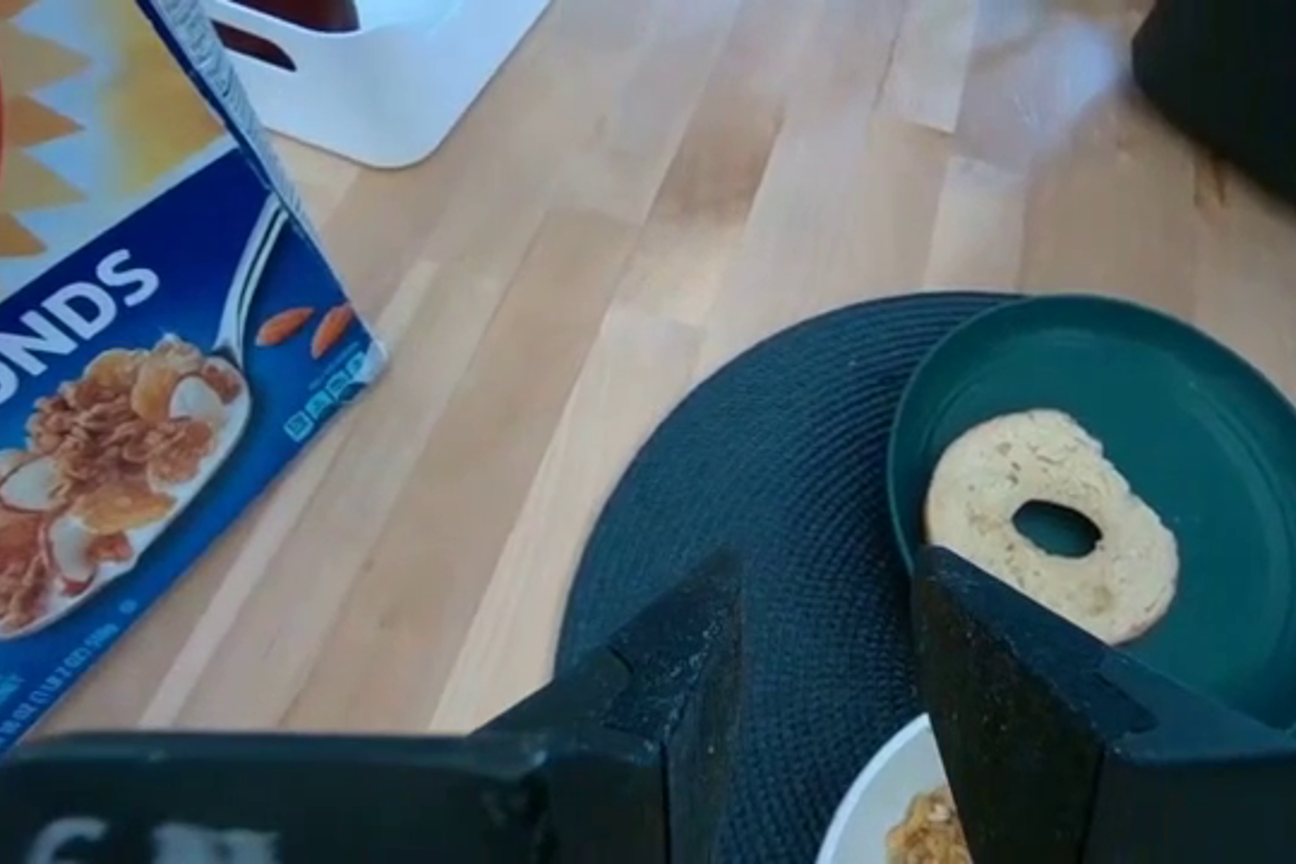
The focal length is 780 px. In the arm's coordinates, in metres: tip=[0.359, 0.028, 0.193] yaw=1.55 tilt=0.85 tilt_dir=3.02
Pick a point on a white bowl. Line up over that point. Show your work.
White bowl: at (903, 771)
Going straight down, the gripper lands at: (719, 749)
Gap right in the picture: about 0.053 m
Gap up in the picture: about -0.012 m
Picture right, in the arm's axes = (cos(yaw), sin(yaw)) = (cos(1.55), sin(1.55)) = (0.021, 1.000)
Picture up, in the arm's axes = (-sin(yaw), cos(yaw)) = (-1.000, 0.021)
Move = gap right * picture right + gap up * picture up = 0.053 * (0.021, 1.000) + (-0.012) * (-1.000, 0.021) = (0.013, 0.053) m
New position = tip + move = (0.359, 0.028) + (0.013, 0.053) = (0.372, 0.081) m
Length of the move = sqrt(0.013^2 + 0.053^2) = 0.055 m
Lined up already (within 0.02 m)? 0.055 >= 0.02, so no
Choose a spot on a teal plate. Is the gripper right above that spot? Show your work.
Teal plate: at (1218, 454)
Going straight down, the gripper lands at: (719, 749)
Gap right in the picture: about 0.219 m
Gap up in the picture: about 0.125 m
Picture right, in the arm's axes = (cos(yaw), sin(yaw)) = (cos(1.55), sin(1.55)) = (0.021, 1.000)
Picture up, in the arm's axes = (-sin(yaw), cos(yaw)) = (-1.000, 0.021)
Move = gap right * picture right + gap up * picture up = 0.219 * (0.021, 1.000) + 0.125 * (-1.000, 0.021) = (-0.120, 0.222) m
New position = tip + move = (0.359, 0.028) + (-0.120, 0.222) = (0.239, 0.250) m
Length of the move = sqrt((-0.120)^2 + 0.222^2) = 0.252 m
Lined up (within 0.02 m)? 0.252 >= 0.02, so no
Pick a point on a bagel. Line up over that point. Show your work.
Bagel: at (1026, 457)
Going straight down, the gripper lands at: (719, 749)
Gap right in the picture: about 0.124 m
Gap up in the picture: about 0.114 m
Picture right, in the arm's axes = (cos(yaw), sin(yaw)) = (cos(1.55), sin(1.55)) = (0.021, 1.000)
Picture up, in the arm's axes = (-sin(yaw), cos(yaw)) = (-1.000, 0.021)
Move = gap right * picture right + gap up * picture up = 0.124 * (0.021, 1.000) + 0.114 * (-1.000, 0.021) = (-0.111, 0.126) m
New position = tip + move = (0.359, 0.028) + (-0.111, 0.126) = (0.248, 0.154) m
Length of the move = sqrt((-0.111)^2 + 0.126^2) = 0.168 m
Lined up already (within 0.02 m)? 0.168 >= 0.02, so no
